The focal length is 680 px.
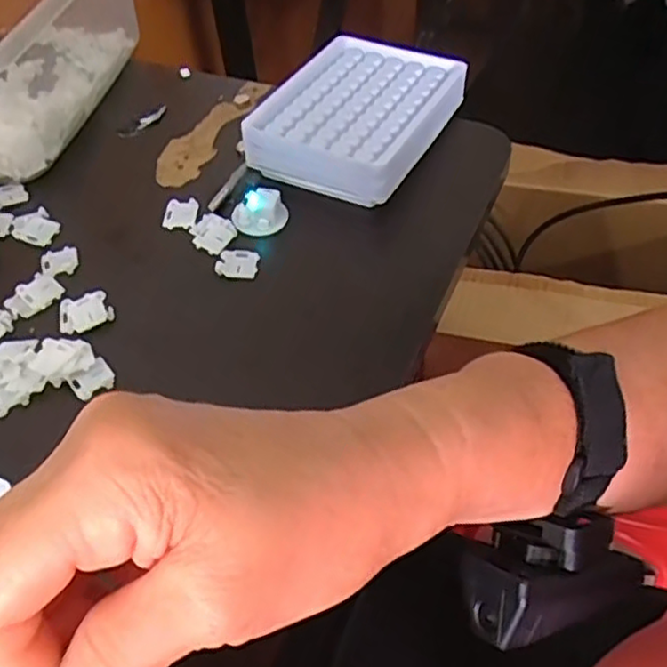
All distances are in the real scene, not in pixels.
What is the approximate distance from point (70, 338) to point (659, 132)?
2.541ft

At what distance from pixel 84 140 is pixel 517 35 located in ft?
1.755

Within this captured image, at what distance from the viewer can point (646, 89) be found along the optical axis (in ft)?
2.505

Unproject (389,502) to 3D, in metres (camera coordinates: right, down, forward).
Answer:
(0.015, 0.045, 0.183)

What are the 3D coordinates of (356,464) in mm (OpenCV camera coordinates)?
(6, 35, 182)

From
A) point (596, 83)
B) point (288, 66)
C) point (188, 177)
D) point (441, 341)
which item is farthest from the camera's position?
point (288, 66)

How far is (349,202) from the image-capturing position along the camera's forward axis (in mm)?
411

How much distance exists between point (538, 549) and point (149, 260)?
0.876 feet

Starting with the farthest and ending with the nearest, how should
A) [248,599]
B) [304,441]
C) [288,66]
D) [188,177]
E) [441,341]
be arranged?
[288,66] > [441,341] > [188,177] > [304,441] > [248,599]

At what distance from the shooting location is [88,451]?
0.512ft

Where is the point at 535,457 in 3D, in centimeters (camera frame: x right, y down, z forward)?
(6.6, 4.0, 22.1)

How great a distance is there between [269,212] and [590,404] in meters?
0.225

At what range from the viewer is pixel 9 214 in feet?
1.398

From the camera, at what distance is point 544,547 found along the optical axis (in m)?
0.247

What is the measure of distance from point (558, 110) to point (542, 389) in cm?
75.0

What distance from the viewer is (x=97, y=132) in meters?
0.491

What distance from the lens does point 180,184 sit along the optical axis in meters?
0.438

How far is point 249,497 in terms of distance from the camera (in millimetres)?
161

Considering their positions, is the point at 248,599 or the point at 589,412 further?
the point at 589,412

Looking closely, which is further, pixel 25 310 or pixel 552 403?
pixel 25 310

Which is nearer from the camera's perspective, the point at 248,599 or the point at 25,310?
the point at 248,599

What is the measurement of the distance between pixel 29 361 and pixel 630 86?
2.357 feet

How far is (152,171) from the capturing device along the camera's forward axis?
45.0cm
